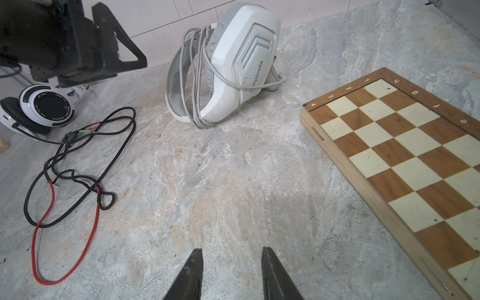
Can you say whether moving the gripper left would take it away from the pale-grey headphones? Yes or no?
Yes.
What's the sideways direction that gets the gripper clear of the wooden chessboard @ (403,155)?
left
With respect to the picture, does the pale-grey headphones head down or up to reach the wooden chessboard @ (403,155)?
down
